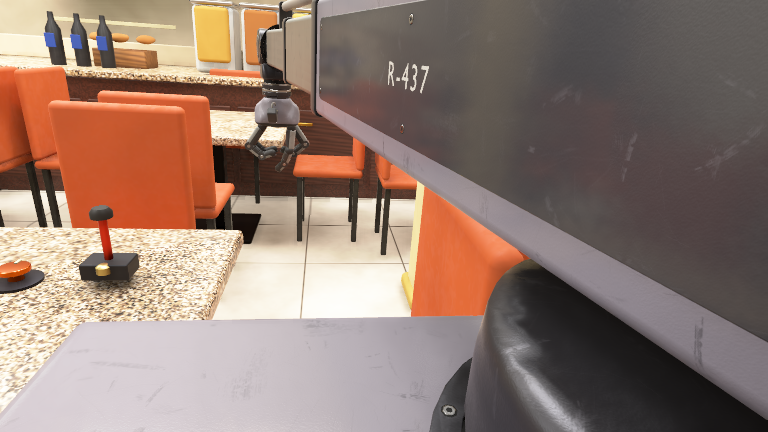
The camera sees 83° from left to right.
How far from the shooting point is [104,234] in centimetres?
86.0

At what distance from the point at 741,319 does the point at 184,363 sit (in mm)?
174

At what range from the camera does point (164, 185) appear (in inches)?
61.54

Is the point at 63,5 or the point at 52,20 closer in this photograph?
the point at 52,20

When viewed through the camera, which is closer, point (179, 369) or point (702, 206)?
point (702, 206)

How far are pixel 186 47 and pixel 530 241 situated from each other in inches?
180.07

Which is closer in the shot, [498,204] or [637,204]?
[637,204]

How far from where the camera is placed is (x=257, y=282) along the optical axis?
2371 millimetres

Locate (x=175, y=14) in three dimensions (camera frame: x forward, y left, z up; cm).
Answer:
(483.9, 232.4, 224.6)

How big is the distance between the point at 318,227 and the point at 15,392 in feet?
8.320

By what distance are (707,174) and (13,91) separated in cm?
328.3

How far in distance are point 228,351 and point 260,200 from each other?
3.554 m

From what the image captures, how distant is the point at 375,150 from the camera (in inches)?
9.57

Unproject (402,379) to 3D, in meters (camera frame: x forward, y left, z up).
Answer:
(0.171, -0.007, -0.064)

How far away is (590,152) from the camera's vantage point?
102 mm

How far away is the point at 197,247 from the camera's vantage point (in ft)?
3.545

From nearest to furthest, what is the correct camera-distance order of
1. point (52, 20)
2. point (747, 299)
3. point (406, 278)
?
point (747, 299) → point (406, 278) → point (52, 20)

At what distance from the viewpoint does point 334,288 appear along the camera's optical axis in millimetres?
2368

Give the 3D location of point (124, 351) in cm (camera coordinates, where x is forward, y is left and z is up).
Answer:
(17.5, 10.4, -5.5)

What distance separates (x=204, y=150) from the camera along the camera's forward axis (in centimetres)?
186.7

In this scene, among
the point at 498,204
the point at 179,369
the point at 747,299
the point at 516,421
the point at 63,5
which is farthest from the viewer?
the point at 63,5

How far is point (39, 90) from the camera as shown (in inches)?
97.03

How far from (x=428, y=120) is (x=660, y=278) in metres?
0.110
